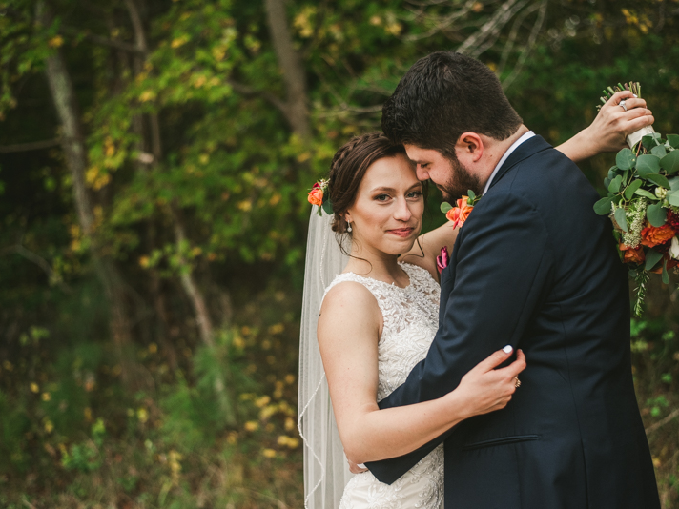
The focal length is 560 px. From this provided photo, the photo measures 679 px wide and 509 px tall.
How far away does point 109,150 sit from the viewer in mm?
6179

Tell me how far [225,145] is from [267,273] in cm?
344

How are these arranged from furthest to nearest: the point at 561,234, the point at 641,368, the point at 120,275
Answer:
the point at 120,275 > the point at 641,368 > the point at 561,234

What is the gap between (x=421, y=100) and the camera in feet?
6.54

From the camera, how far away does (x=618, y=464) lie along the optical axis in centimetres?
179

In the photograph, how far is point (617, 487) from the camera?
70.0 inches

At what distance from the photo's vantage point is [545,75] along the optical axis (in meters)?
5.18

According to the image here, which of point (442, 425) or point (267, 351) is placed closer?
point (442, 425)

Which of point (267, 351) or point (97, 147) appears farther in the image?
point (267, 351)

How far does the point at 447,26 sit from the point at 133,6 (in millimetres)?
3938

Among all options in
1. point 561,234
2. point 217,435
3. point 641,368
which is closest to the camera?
point 561,234

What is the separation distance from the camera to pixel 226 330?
6633mm

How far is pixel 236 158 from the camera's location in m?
6.18

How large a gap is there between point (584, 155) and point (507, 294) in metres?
0.82

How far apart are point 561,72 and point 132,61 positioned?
5.57 m

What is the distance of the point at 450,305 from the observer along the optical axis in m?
1.74

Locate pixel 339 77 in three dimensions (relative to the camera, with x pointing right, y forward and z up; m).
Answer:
(0.00, 6.28, 1.99)

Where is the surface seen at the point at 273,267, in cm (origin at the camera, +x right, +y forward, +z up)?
(-117, 993, -23)

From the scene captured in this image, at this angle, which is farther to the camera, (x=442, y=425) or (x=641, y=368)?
(x=641, y=368)

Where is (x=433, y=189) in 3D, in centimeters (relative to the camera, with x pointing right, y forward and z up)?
(95, 561, 66)

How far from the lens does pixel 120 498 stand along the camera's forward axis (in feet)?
18.2

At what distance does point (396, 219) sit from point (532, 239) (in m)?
0.81

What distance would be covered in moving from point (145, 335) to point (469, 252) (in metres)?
7.64
